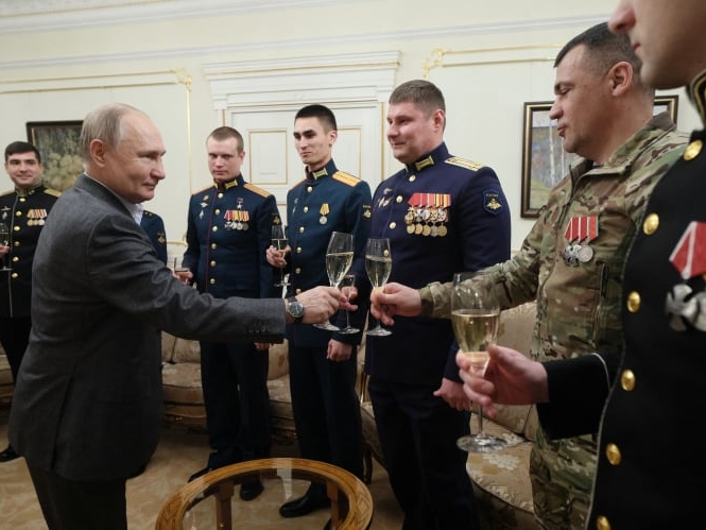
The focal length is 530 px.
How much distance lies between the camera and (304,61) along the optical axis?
4670 mm

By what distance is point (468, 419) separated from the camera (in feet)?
7.01

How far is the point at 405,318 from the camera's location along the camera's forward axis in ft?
6.95

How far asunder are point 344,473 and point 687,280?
1561mm

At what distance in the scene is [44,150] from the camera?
18.0ft

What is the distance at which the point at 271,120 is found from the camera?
485cm

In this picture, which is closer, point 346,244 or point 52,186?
point 346,244

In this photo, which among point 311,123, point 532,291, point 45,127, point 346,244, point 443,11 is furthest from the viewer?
point 45,127

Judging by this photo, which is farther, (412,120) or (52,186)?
(52,186)

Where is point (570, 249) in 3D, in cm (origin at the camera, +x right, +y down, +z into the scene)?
(50, -4, 119)

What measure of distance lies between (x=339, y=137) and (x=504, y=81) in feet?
4.79

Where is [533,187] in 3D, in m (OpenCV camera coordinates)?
(1.47, -0.63, 4.26)

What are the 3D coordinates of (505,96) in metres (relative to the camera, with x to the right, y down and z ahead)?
(1.23, -1.36, 4.22)

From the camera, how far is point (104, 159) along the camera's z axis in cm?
168

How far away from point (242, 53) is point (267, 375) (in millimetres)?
3085

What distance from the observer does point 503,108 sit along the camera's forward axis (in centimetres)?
425

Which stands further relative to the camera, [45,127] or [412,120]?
[45,127]

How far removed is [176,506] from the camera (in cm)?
169

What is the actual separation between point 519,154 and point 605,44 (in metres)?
3.17

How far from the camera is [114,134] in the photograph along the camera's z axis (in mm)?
1658

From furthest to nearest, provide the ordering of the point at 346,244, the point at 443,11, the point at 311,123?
1. the point at 443,11
2. the point at 311,123
3. the point at 346,244

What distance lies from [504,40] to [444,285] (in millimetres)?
3230

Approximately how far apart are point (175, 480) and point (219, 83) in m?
3.45
